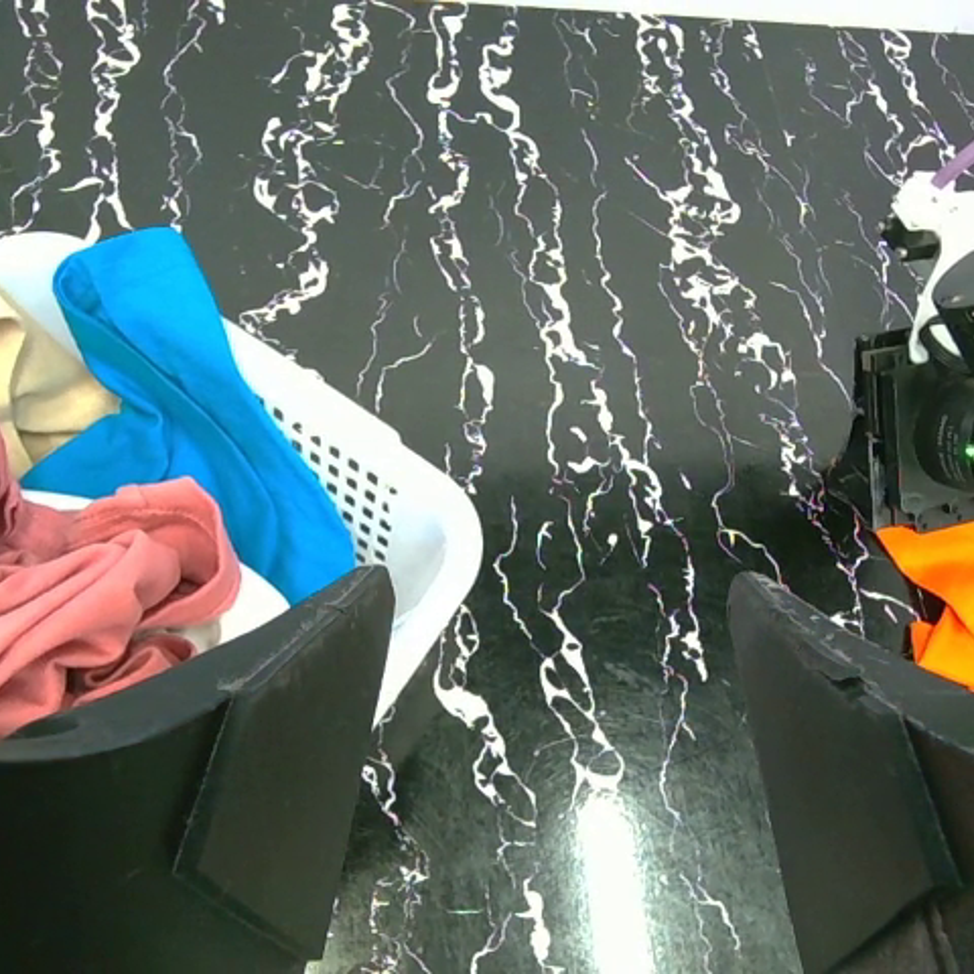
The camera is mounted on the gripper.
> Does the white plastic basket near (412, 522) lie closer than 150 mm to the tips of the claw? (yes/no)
no
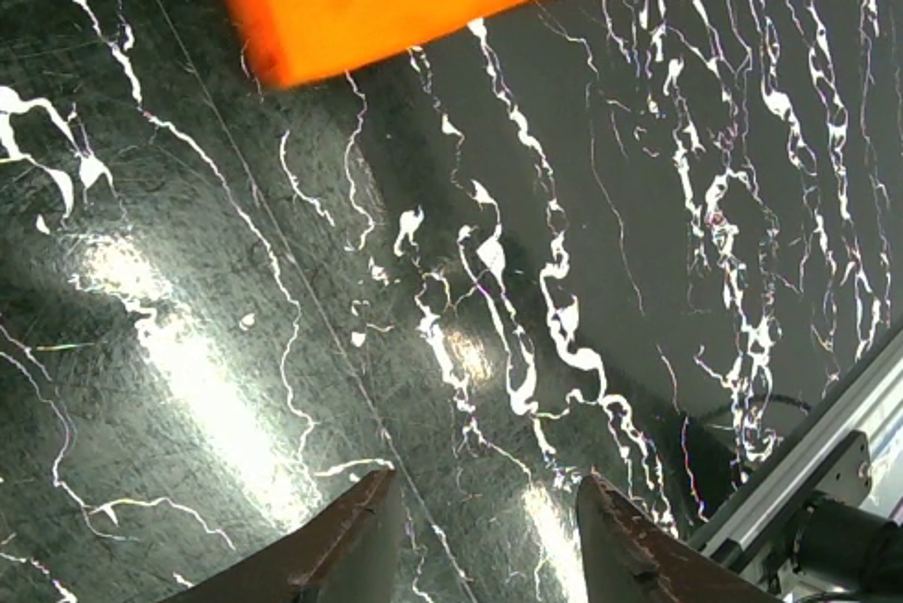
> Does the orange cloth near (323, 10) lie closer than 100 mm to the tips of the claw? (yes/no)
no
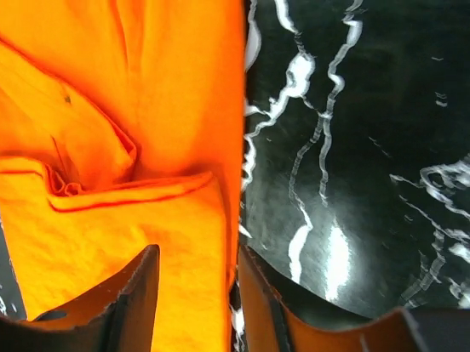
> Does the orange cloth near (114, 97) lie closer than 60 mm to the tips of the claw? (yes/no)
no
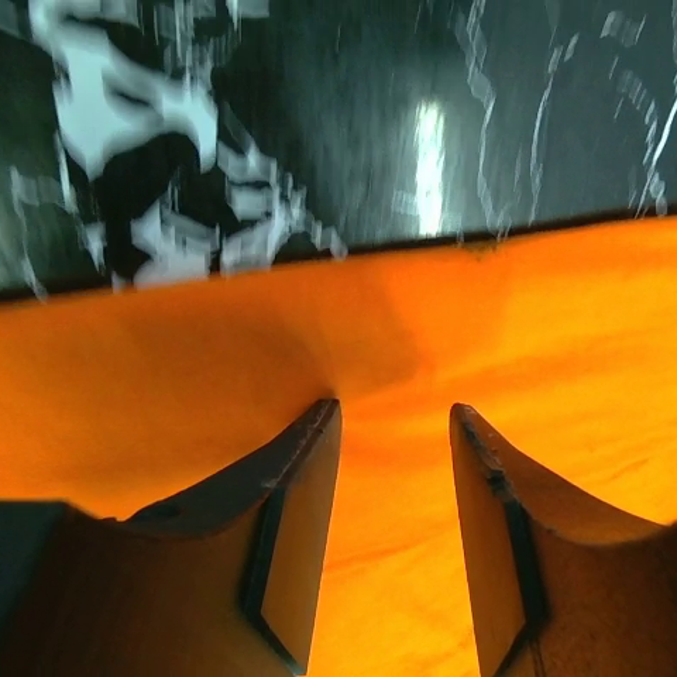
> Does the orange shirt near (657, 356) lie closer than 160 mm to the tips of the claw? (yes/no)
yes
